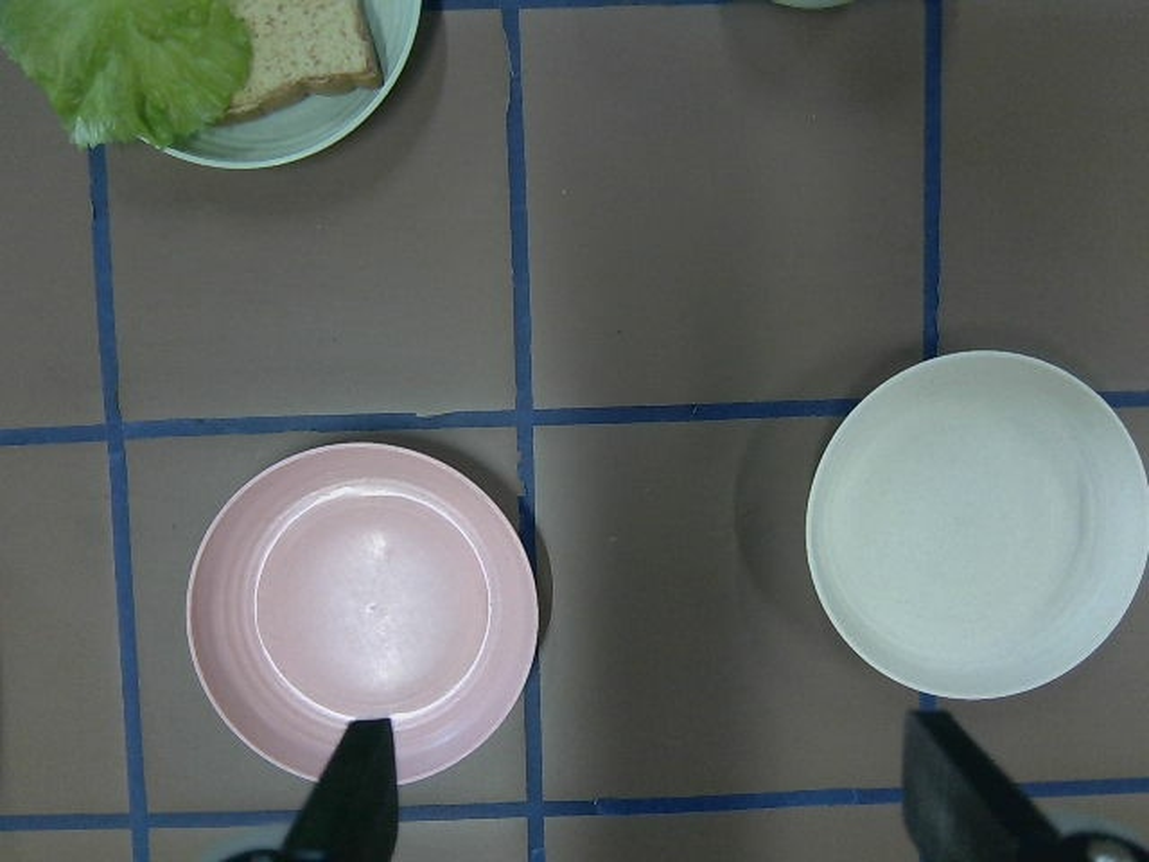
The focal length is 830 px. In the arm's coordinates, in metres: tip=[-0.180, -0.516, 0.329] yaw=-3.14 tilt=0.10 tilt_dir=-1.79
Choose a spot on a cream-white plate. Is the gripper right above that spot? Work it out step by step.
Cream-white plate: pixel (979, 521)
Where the gripper would land: (593, 517)
Error right in the picture ≈ 0.232 m
Error up in the picture ≈ -0.006 m
Picture right, in the arm's axes = (cos(yaw), sin(yaw)) = (cos(-3.14), sin(-3.14)) = (-1.000, -0.002)
Picture up, in the arm's axes = (-sin(yaw), cos(yaw)) = (0.002, -1.000)
Move = error right · picture right + error up · picture up = 0.232 · (-1.000, -0.002) + (-0.006) · (0.002, -1.000) = (-0.232, 0.006) m
Target = tip + move = (-0.180, -0.516) + (-0.232, 0.006) = (-0.412, -0.510) m
Length of the move = √((-0.232)² + 0.006²) = 0.232 m
Lined up (within 0.02 m)? 0.232 ≥ 0.02, so no
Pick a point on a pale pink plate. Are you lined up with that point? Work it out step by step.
Pale pink plate: pixel (363, 609)
Where the gripper would land: (593, 517)
Error right in the picture ≈ -0.140 m
Error up in the picture ≈ -0.053 m
Picture right, in the arm's axes = (cos(yaw), sin(yaw)) = (cos(-3.14), sin(-3.14)) = (-1.000, -0.002)
Picture up, in the arm's axes = (-sin(yaw), cos(yaw)) = (0.002, -1.000)
Move = error right · picture right + error up · picture up = -0.140 · (-1.000, -0.002) + (-0.053) · (0.002, -1.000) = (0.140, 0.053) m
Target = tip + move = (-0.180, -0.516) + (0.140, 0.053) = (-0.040, -0.463) m
Length of the move = √(0.140² + 0.053²) = 0.150 m
Lined up (within 0.02 m)? 0.150 ≥ 0.02, so no
